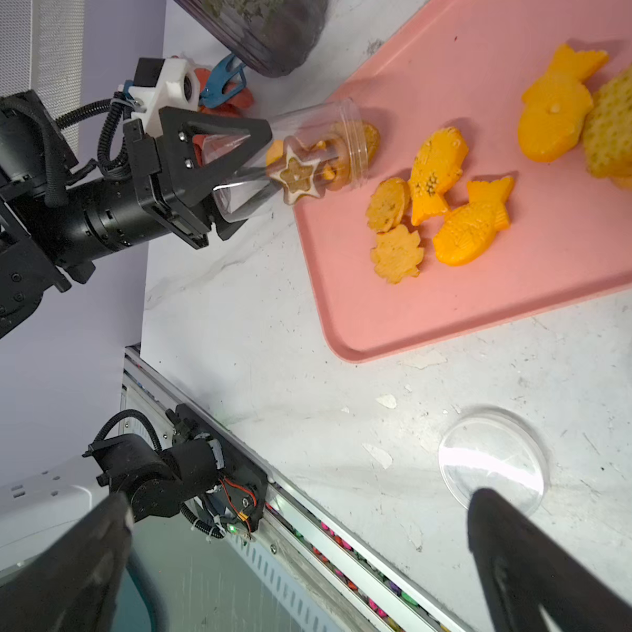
Input: To crop the loose lid at pixel <491, 460> out of the photo while keeping the star cookie at pixel <296, 175>, which edge should you trim from: bottom or top?
Output: bottom
Input: Looking from the camera, where would a wedge on the star cookie at pixel <296, 175> stop it from drifting sideways into the loose lid at pixel <491, 460>, right or left?
Output: right
Input: Which way, left or right, would the loose lid at pixel <491, 460> travel in the picture if someone kicked it straight away from the star cookie at pixel <296, 175>?
Output: right
